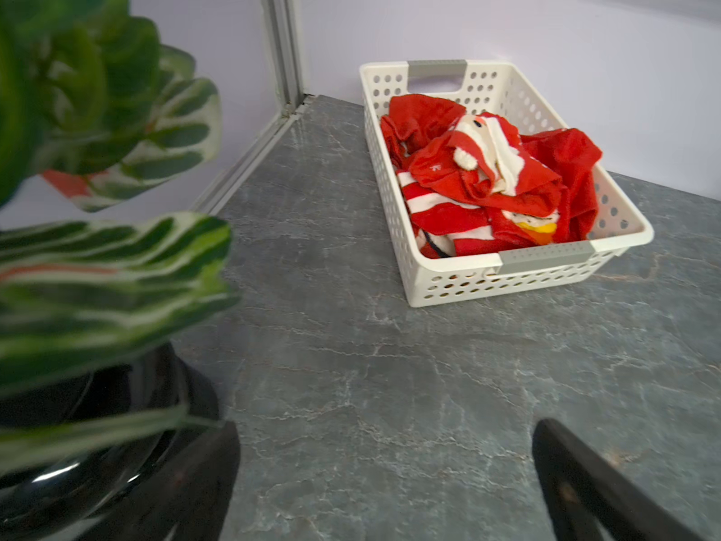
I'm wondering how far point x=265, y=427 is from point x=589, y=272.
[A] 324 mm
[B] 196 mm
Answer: A
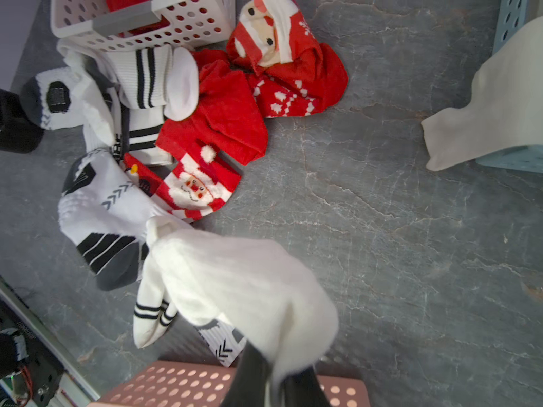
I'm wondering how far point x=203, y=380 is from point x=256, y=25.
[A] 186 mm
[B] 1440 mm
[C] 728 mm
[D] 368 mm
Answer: D
